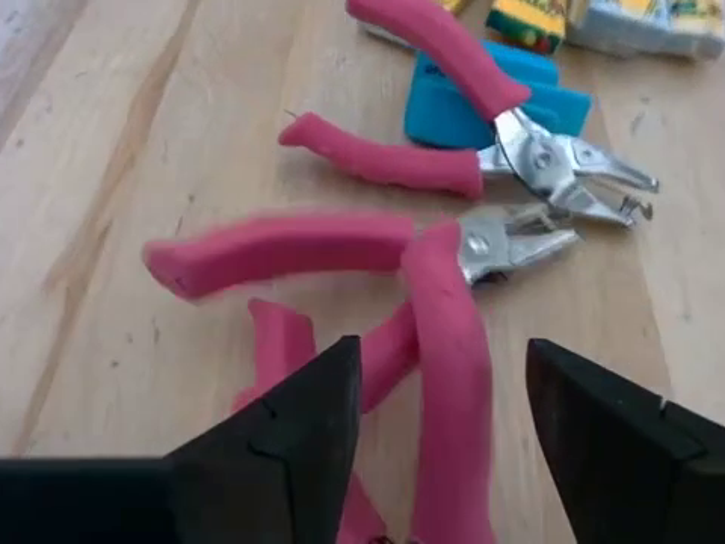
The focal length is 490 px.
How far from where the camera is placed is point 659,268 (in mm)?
151

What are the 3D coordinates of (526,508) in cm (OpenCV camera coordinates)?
(4.1, 5.9, 11.8)

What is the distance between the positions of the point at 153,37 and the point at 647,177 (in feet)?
0.579

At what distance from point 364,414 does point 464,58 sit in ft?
0.348

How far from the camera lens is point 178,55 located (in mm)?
173

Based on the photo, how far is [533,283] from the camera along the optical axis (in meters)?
0.145

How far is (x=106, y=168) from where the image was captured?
0.151m

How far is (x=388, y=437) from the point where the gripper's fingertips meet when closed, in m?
0.029

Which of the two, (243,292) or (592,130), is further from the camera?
(592,130)

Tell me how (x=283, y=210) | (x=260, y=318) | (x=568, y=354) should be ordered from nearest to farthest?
(x=568, y=354) < (x=260, y=318) < (x=283, y=210)

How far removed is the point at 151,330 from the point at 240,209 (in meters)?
0.042

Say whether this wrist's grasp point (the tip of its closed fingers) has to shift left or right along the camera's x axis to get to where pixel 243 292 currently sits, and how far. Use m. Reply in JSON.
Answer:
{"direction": "left", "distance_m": 0.050}

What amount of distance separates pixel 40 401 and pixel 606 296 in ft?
0.513

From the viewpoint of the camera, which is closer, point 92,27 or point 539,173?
point 539,173

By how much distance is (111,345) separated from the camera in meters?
0.129

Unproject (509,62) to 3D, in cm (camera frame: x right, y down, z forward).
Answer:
(4.8, -6.8, 15.6)

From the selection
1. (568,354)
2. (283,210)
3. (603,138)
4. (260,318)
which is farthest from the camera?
(603,138)

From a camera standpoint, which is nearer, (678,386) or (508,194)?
(678,386)

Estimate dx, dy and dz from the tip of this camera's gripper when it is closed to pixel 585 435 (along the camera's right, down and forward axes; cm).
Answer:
(1.8, 0.7, -3.1)

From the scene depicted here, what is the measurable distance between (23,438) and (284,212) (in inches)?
3.37

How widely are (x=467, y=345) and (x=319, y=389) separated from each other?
0.037m

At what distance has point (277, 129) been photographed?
16.2 cm

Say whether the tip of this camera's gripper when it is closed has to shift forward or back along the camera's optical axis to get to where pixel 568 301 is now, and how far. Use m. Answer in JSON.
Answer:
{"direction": "forward", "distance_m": 0.036}

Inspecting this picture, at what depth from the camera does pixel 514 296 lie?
14.3 cm

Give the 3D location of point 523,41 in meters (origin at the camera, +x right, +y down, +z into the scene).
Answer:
(0.060, -0.086, 0.179)

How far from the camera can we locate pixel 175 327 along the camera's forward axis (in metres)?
0.132

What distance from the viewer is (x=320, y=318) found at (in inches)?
5.36
